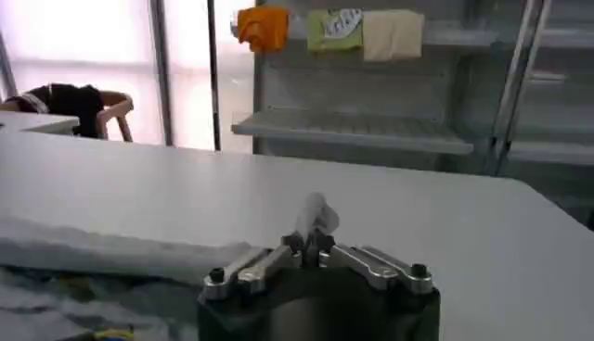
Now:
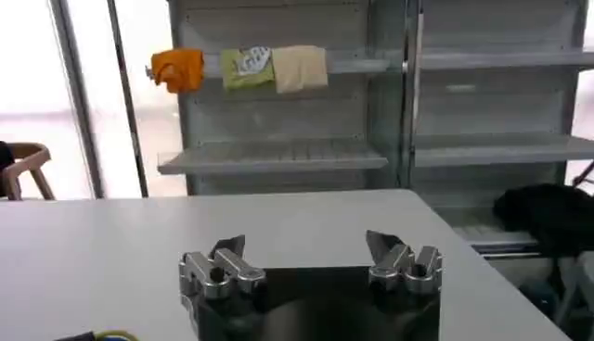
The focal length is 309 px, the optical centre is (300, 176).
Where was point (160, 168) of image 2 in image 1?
[233, 127]
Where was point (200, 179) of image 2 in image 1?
[266, 142]
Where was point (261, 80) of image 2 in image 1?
[347, 45]
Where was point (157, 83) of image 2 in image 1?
[240, 41]
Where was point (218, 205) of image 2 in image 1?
[303, 168]
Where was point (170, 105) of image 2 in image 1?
[245, 67]
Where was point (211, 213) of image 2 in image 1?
[297, 176]
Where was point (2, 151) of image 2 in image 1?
[95, 97]
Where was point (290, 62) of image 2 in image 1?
[383, 28]
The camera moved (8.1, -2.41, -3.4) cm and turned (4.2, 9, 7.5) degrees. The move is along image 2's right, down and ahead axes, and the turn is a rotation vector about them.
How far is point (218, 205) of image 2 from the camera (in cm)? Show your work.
Match in image 1: (303, 168)
Lens distortion: small
Corrected for the turn = (303, 168) rotated by (-4.2, -9, -7.5) degrees = (255, 194)
Disparity in x = 255 - 218 = 37 px
Pixels from centre = 255 - 300 = -45 px
Depth = (focal length · move right - pixels from centre · move ahead) / disparity = (309 · 8.1 - (-45) · (-3.4)) / 37 = (2502.9 - 153) / 37 = 2349.9 / 37 = 63.5 cm
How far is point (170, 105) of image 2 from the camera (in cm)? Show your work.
Match in image 1: (245, 67)
Lens distortion: small
Corrected for the turn = (245, 67) rotated by (-4.2, -9, -7.5) degrees = (182, 99)
Disparity in x = 182 - 170 = 12 px
Pixels from centre = 182 - 300 = -118 px
Depth = (focal length · move right - pixels from centre · move ahead) / disparity = (309 · 8.1 - (-118) · (-3.4)) / 12 = (2502.9 - 401.2) / 12 = 2101.7 / 12 = 175.1 cm
